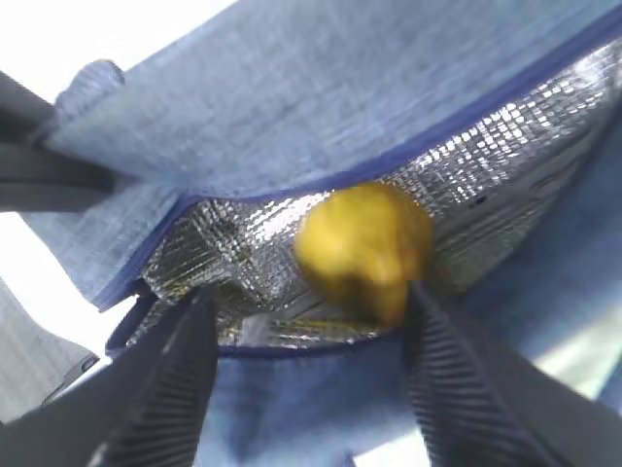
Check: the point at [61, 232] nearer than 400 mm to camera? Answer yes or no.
Yes.
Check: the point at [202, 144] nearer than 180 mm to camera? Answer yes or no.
Yes.
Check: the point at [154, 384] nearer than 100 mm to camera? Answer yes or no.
Yes.
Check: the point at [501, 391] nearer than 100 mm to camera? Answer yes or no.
Yes.
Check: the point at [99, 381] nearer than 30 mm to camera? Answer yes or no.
No.
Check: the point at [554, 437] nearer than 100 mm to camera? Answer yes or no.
Yes.
